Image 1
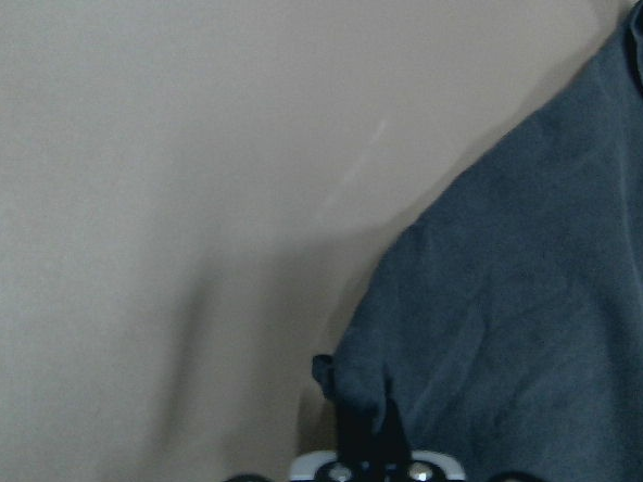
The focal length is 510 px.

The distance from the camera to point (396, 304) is 7in.
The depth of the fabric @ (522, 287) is 8in.
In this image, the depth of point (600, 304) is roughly 8in.
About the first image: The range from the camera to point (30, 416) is 5in.
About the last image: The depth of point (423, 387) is 7in.
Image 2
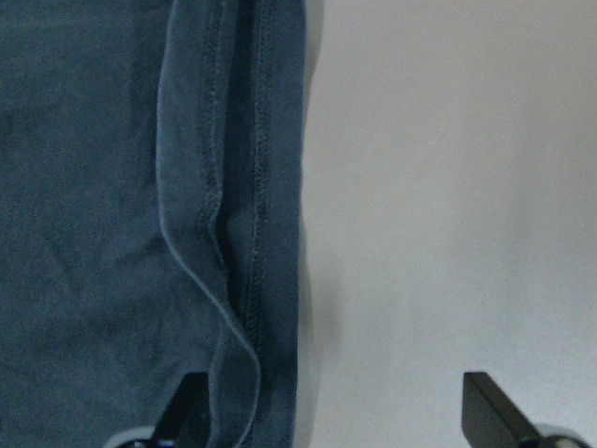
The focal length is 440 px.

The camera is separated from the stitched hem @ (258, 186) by 8in.
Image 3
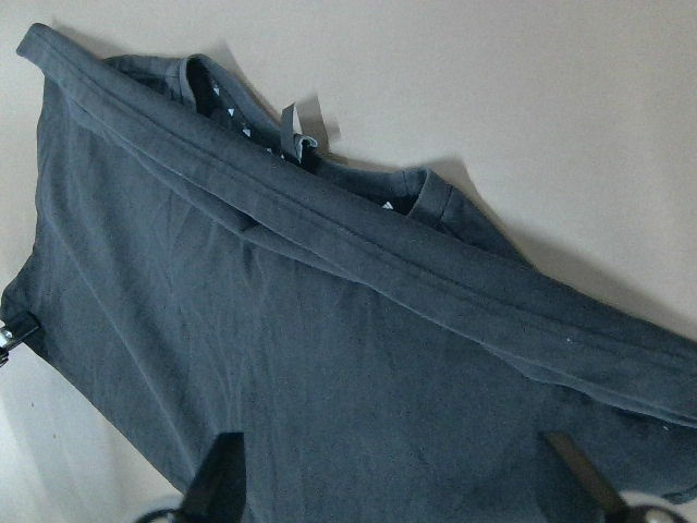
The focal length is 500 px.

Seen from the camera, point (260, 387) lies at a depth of 14in.
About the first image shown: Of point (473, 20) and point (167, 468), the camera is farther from point (473, 20).
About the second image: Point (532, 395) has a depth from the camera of 7in.
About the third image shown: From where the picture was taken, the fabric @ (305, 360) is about 13in away.
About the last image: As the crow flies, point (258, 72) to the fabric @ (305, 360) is 7in.
